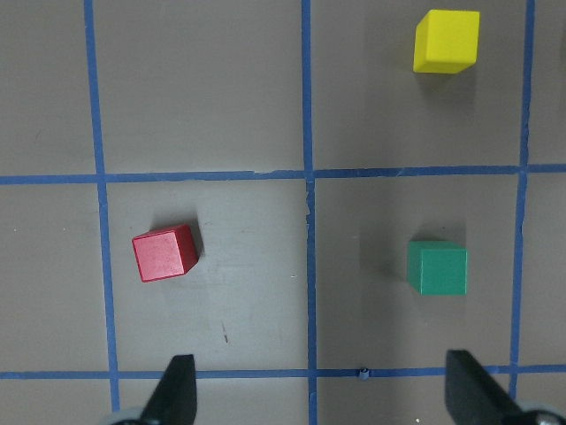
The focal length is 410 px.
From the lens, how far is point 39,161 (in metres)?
0.47

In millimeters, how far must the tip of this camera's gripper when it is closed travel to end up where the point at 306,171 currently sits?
324

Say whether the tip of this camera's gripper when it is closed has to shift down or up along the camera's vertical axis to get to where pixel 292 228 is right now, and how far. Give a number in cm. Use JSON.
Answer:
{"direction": "up", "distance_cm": 4.0}

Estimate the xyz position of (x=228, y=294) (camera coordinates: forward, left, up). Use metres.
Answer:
(0.485, 0.067, -0.095)

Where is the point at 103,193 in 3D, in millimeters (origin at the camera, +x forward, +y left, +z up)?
(473, 209, 24)

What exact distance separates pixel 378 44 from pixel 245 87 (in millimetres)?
153

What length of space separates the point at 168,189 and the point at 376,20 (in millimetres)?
297

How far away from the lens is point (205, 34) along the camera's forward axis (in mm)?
450

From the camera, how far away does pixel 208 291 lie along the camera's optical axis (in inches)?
19.09

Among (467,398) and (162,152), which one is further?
(162,152)

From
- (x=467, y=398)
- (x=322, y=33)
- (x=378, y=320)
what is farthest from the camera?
(x=378, y=320)

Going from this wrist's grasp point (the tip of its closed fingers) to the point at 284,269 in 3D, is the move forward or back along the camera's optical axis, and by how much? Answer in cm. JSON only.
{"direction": "forward", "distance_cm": 31.9}

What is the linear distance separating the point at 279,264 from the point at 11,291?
1.059 feet

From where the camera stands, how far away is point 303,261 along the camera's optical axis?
0.48 meters

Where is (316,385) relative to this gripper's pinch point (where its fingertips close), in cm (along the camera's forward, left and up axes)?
(33.4, -2.5, -14.9)

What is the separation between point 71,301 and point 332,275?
0.31m

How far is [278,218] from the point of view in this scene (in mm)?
473

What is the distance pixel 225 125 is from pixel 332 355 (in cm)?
29.7

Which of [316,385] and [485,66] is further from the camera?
[316,385]

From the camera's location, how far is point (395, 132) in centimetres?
45.9

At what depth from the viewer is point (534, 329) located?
0.48 meters

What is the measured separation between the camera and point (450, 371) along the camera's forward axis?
140mm

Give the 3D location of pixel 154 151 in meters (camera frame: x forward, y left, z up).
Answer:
(0.466, 0.149, 0.071)

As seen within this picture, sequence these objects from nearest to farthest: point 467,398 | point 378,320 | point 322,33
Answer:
point 467,398 → point 322,33 → point 378,320

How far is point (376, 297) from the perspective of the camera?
0.48 m

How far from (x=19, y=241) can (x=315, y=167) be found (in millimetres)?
356
